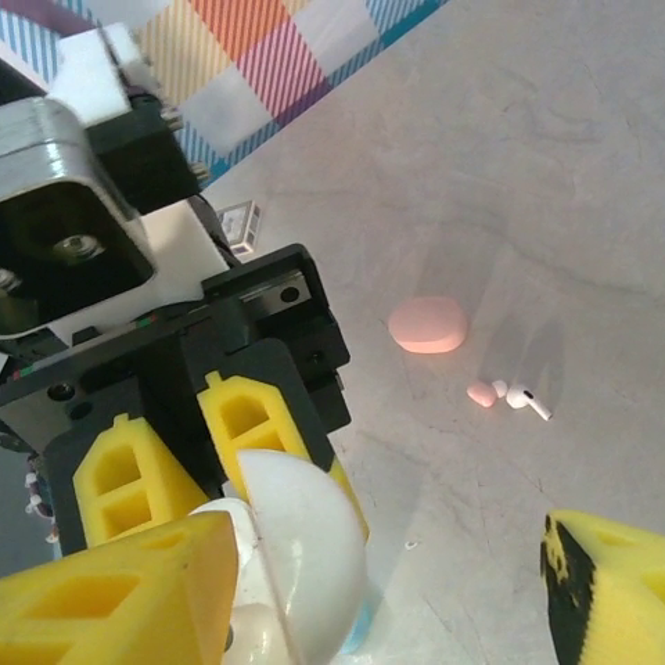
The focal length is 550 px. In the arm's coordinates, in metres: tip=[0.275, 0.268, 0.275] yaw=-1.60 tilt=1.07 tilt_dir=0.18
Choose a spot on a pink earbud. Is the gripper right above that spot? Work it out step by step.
Pink earbud: at (480, 395)
Spot straight below the gripper: (562, 636)
Error right in the picture ~ -0.027 m
Error up in the picture ~ 0.147 m
Picture right, in the arm's axes = (cos(yaw), sin(yaw)) = (cos(-1.60), sin(-1.60)) = (-0.029, -1.000)
Picture up, in the arm's axes = (-sin(yaw), cos(yaw)) = (1.000, -0.029)
Move = error right * picture right + error up * picture up = -0.027 * (-0.029, -1.000) + 0.147 * (1.000, -0.029) = (0.148, 0.023) m
New position = tip + move = (0.275, 0.268) + (0.148, 0.023) = (0.423, 0.291) m
Length of the move = sqrt(0.148**2 + 0.023**2) = 0.150 m
Lined up (within 0.02 m)? 0.150 >= 0.02, so no
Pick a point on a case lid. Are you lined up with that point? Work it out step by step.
Case lid: at (305, 547)
Spot straight below the gripper: (562, 636)
Error right in the picture ~ -0.017 m
Error up in the picture ~ 0.001 m
Picture right, in the arm's axes = (cos(yaw), sin(yaw)) = (cos(-1.60), sin(-1.60)) = (-0.029, -1.000)
Picture up, in the arm's axes = (-sin(yaw), cos(yaw)) = (1.000, -0.029)
Move = error right * picture right + error up * picture up = -0.017 * (-0.029, -1.000) + 0.001 * (1.000, -0.029) = (0.001, 0.017) m
New position = tip + move = (0.275, 0.268) + (0.001, 0.017) = (0.276, 0.285) m
Length of the move = sqrt(0.001**2 + 0.017**2) = 0.017 m
Lined up (within 0.02 m)? 0.017 < 0.02, so yes
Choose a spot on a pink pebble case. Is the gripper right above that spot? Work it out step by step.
Pink pebble case: at (428, 324)
Spot straight below the gripper: (562, 636)
Error right in the picture ~ -0.057 m
Error up in the picture ~ 0.205 m
Picture right, in the arm's axes = (cos(yaw), sin(yaw)) = (cos(-1.60), sin(-1.60)) = (-0.029, -1.000)
Picture up, in the arm's axes = (-sin(yaw), cos(yaw)) = (1.000, -0.029)
Move = error right * picture right + error up * picture up = -0.057 * (-0.029, -1.000) + 0.205 * (1.000, -0.029) = (0.207, 0.051) m
New position = tip + move = (0.275, 0.268) + (0.207, 0.051) = (0.482, 0.319) m
Length of the move = sqrt(0.207**2 + 0.051**2) = 0.213 m
Lined up (within 0.02 m)? 0.213 >= 0.02, so no
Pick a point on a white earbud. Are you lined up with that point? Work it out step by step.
White earbud: at (527, 401)
Spot straight below the gripper: (562, 636)
Error right in the picture ~ 0.003 m
Error up in the picture ~ 0.137 m
Picture right, in the arm's axes = (cos(yaw), sin(yaw)) = (cos(-1.60), sin(-1.60)) = (-0.029, -1.000)
Picture up, in the arm's axes = (-sin(yaw), cos(yaw)) = (1.000, -0.029)
Move = error right * picture right + error up * picture up = 0.003 * (-0.029, -1.000) + 0.137 * (1.000, -0.029) = (0.137, -0.007) m
New position = tip + move = (0.275, 0.268) + (0.137, -0.007) = (0.412, 0.261) m
Length of the move = sqrt(0.137**2 + (-0.007)**2) = 0.137 m
Lined up (within 0.02 m)? 0.137 >= 0.02, so no
